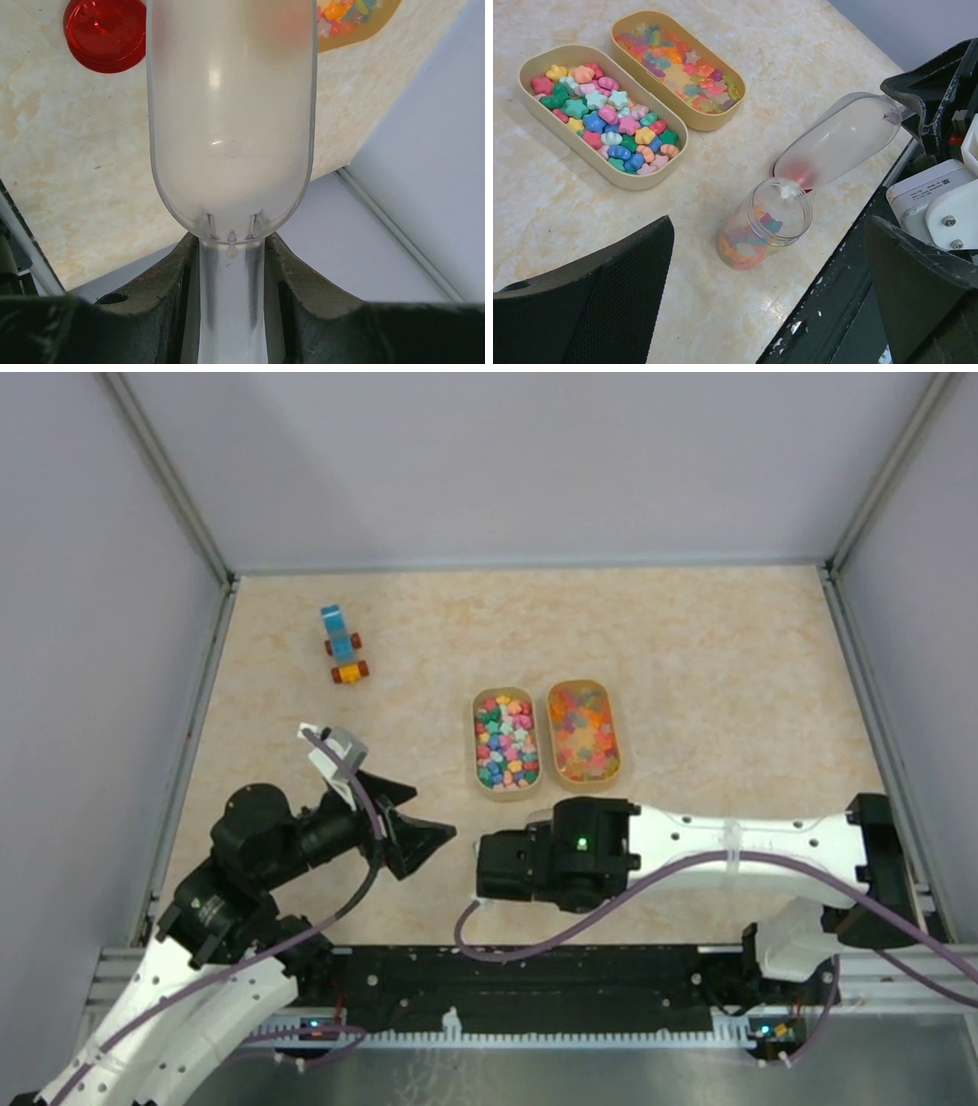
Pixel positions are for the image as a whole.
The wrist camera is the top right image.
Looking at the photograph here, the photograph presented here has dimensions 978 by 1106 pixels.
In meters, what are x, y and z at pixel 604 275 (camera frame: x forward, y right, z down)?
(0.090, -0.034, 0.025)

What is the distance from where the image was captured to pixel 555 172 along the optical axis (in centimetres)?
37.3

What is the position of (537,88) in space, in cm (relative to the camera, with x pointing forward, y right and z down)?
(39.0, -22.1, -10.5)

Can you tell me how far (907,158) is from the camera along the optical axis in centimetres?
56.3

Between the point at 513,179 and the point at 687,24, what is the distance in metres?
0.348

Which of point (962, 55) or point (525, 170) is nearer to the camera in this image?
point (962, 55)

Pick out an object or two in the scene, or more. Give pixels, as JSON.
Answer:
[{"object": "clear round jar", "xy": [764, 225]}]

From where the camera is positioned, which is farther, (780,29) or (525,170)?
(780,29)

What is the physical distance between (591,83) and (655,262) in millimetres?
353

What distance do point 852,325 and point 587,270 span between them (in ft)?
1.241

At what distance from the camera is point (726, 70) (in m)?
0.470

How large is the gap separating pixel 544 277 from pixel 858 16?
856 millimetres

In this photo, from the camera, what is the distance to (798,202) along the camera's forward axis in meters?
0.310

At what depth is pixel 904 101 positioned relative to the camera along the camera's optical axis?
23.6 centimetres

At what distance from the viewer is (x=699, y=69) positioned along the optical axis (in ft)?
1.576

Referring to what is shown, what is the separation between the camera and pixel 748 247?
0.323 meters

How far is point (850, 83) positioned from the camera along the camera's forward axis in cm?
61.2
